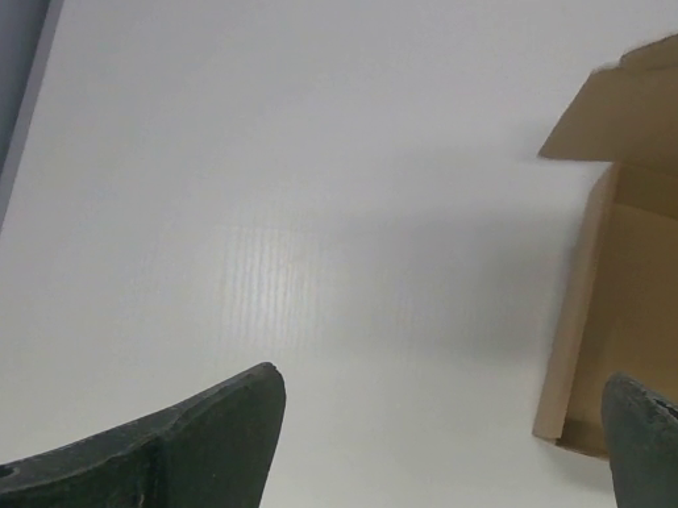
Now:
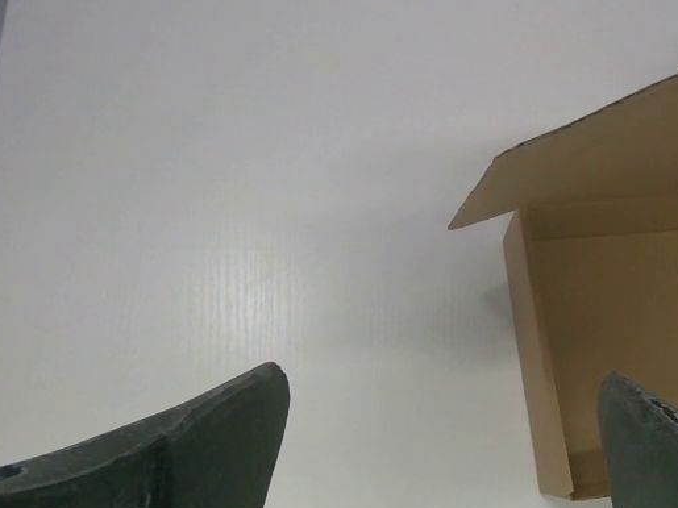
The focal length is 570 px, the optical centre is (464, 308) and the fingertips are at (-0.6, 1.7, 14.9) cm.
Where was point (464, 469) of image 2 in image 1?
[474, 463]
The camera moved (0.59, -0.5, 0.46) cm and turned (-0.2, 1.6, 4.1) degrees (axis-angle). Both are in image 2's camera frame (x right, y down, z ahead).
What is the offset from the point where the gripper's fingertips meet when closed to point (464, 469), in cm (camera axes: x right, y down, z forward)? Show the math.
Same point in image 1: (474, 463)
Lens distortion: small
Corrected for the turn = (474, 463) rotated by (0.2, -1.6, -4.1) degrees = (469, 460)
Parallax in y = 460 − 469 = -9 px, too small to triangulate
Depth ≈ 37.2 cm
Right of the camera = (x − centre x) × depth ÷ focal length = (464 − 464) × 37.2 ÷ 570 = 0.0 cm
Down from the camera = (y − centre y) × depth ÷ focal length = (469 − 308) × 37.2 ÷ 570 = 10.5 cm
Offset = (right, down, depth) − fingertips = (0.0, 10.5, 37.2) − (-0.6, 1.7, 14.9) = (0.6, 8.8, 22.3) cm
Between the fingers? no
